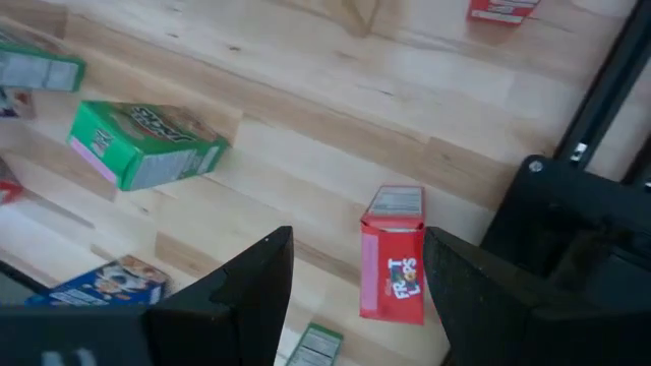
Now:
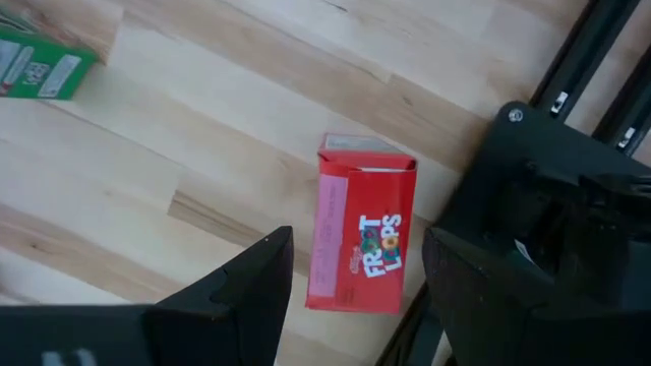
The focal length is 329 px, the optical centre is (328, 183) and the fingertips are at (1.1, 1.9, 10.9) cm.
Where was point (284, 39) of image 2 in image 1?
[348, 119]
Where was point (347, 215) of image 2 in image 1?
[380, 259]
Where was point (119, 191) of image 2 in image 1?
[242, 230]
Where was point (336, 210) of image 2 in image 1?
[373, 256]
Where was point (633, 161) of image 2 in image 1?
out of view
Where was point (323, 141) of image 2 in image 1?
[375, 196]
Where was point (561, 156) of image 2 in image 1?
[584, 198]
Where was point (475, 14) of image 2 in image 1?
[497, 85]
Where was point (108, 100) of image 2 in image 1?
[235, 170]
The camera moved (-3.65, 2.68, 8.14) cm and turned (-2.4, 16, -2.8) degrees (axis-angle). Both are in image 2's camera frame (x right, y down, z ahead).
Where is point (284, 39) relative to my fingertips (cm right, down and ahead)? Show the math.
In image 1: (348, 119)
Lens distortion: small
Corrected for the turn = (348, 119) rotated by (2.4, -16, 2.8) degrees = (258, 102)
Shift in y = 102 - 39 = 63 px
Pixels from centre = 102 - 183 = -81 px
Depth = (focal length * move down - pixels from centre * move ahead) / shift = (329 * 2.68 - (-81) * 8.14) / 63 = (881.72 - (-659.34)) / 63 = 1541.06 / 63 = 24.5 cm
Right of the camera = (x - centre x) * depth / focal length = (284 - 328) * 24.5 / 329 = -3.3 cm
Down from the camera = (y - centre y) * depth / focal length = (39 - 183) * 24.5 / 329 = -10.7 cm
From the fingertips = (right, down, depth) - fingertips = (-3.3, -10.7, 24.5) - (1.1, 1.9, 10.9) = (-4.4, -12.6, 13.6) cm
Would the fingertips close on that exact spot? no
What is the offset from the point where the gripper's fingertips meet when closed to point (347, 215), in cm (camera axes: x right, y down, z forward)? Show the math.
In image 1: (380, 259)
Lens distortion: small
Corrected for the turn = (380, 259) rotated by (2.4, -16, 2.8) degrees = (284, 244)
Shift in x = 284 - 347 = -63 px
Pixels from centre = 284 - 328 = -44 px
Depth = (focal length * move right - pixels from centre * move ahead) / shift = (329 * (-3.65) - (-44) * 8.14) / (-63) = (-1200.85 - (-358.16)) / (-63) = -842.69 / (-63) = 13.4 cm
Right of the camera = (x - centre x) * depth / focal length = (347 - 328) * 13.4 / 329 = 0.8 cm
Down from the camera = (y - centre y) * depth / focal length = (215 - 183) * 13.4 / 329 = 1.3 cm
From the fingertips = (right, down, depth) - fingertips = (0.8, 1.3, 13.4) - (1.1, 1.9, 10.9) = (-0.3, -0.6, 2.5) cm
Would the fingertips close on that exact spot? no
